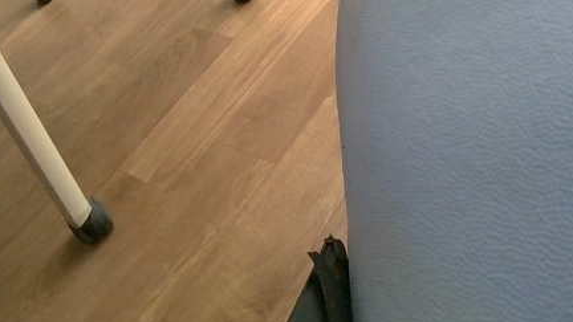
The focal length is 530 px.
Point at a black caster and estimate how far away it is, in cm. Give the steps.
Position in the image: (98, 224)
Edge pixels: (77, 238), (106, 210)
Apparent size = sqrt((106 - 77)^2 + (238 - 210)^2) = 40 px
Physical size: about 4.9 cm
Depth = focal length * physical size / apparent size = 530 * 4.9 / 40 = 64.9 cm
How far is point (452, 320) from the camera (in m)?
0.064
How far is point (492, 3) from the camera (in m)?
0.065
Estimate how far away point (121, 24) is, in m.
1.026
